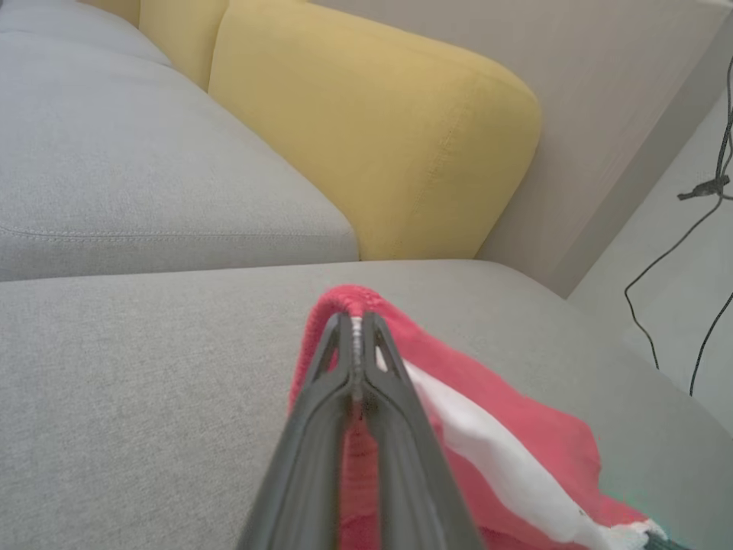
distance camera to point [11, 298]	25.8 centimetres
more distant: point [210, 489] or point [306, 270]	point [306, 270]
distance from camera to point [217, 479]	19.7 centimetres
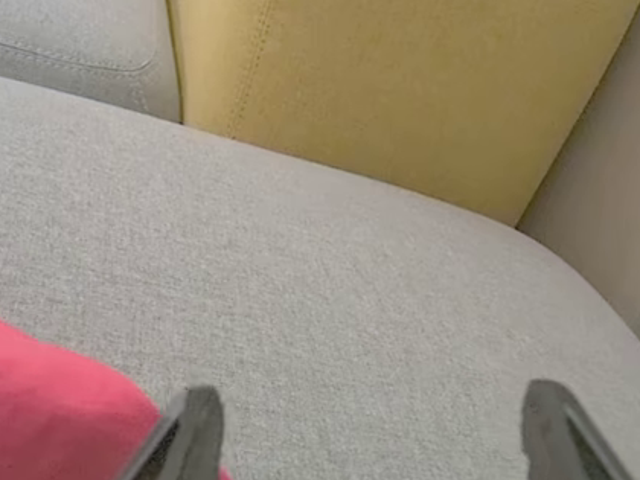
distance camera to point [58, 323]	27.8 centimetres
more distant: point [336, 462] or point [624, 136]	point [624, 136]
distance from camera to point [457, 115]	62.5 centimetres
